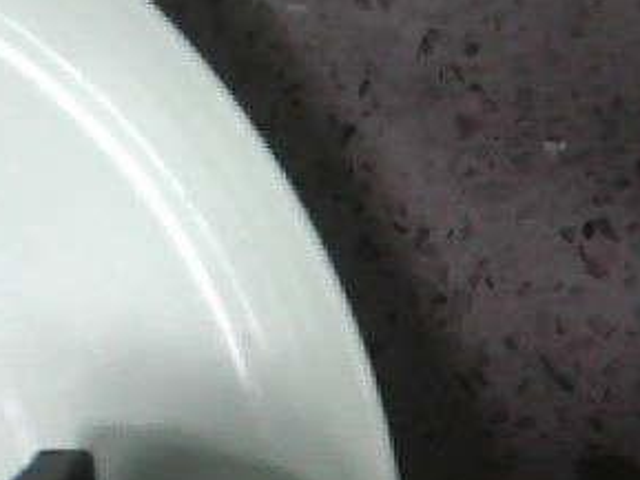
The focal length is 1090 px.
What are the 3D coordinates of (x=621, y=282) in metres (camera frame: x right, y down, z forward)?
(0.040, 0.005, 0.141)

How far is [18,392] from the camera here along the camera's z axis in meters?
0.14

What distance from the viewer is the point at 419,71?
0.467 feet

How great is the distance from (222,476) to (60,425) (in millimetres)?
21

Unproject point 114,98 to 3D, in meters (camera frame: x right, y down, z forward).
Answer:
(-0.025, -0.017, 0.134)

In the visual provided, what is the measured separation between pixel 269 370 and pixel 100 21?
0.05 meters

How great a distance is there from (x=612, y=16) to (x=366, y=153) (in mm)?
37

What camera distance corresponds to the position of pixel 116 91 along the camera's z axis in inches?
5.26

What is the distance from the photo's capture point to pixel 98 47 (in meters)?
0.13

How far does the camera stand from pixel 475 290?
5.57 inches

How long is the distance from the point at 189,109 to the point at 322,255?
0.02 m

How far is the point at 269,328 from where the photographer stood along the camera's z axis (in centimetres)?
13.1

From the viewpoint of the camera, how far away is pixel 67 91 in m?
0.14

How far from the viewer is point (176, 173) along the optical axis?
0.13m

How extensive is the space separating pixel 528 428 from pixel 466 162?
1.41 inches

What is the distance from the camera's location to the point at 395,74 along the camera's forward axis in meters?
0.14

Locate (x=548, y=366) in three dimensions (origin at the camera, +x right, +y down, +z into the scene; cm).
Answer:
(3.0, 1.7, 14.1)
